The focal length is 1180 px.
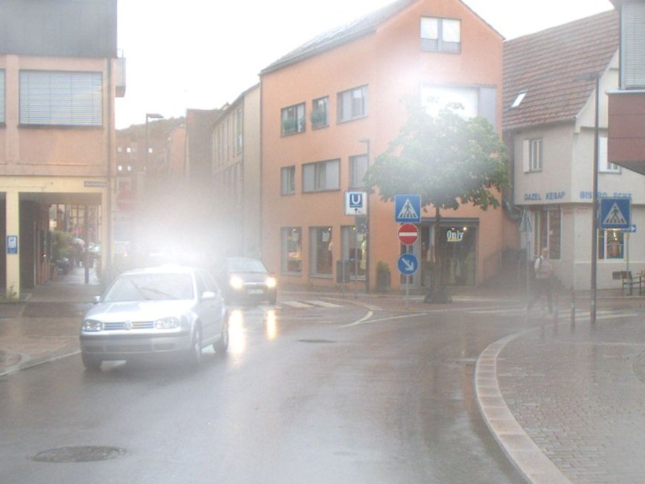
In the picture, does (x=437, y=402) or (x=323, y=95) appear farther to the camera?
(x=323, y=95)

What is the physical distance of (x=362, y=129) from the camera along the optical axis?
50.7m

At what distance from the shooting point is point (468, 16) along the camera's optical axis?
167 ft

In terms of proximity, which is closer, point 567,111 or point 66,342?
point 66,342

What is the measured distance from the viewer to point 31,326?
93.5ft

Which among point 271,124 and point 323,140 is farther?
point 271,124

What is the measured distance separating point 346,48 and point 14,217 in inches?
862

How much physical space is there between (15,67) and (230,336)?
55.3 feet

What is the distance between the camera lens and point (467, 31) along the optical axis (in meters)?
50.9

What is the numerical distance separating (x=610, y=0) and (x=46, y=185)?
18.3 m

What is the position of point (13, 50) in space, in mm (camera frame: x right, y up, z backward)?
(-8872, 5231, -34059)

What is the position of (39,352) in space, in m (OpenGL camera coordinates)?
(-4.96, -1.85, -20.76)

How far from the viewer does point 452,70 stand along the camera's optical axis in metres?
50.6

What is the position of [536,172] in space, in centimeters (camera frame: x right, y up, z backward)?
(914, 285, -5066)

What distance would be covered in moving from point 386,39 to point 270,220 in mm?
14996

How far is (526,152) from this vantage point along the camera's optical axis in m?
51.1

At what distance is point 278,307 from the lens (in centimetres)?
3583

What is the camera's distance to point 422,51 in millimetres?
50130

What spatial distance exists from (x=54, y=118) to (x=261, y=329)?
8.98 m

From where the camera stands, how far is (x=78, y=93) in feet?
113

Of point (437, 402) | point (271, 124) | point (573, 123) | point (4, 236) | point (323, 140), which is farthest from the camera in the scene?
point (271, 124)

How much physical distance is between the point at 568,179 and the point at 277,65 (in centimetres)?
1887

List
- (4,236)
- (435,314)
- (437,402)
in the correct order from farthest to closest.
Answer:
(4,236), (437,402), (435,314)
